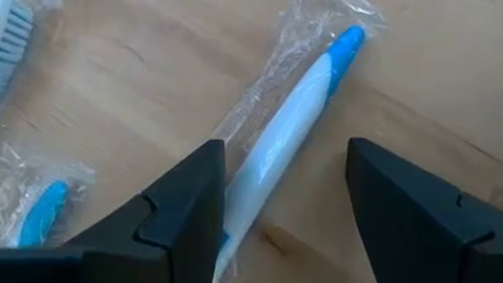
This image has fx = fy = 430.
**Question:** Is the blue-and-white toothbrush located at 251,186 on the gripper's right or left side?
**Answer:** left

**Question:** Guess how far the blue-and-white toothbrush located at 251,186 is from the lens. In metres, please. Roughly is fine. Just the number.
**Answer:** 0.11

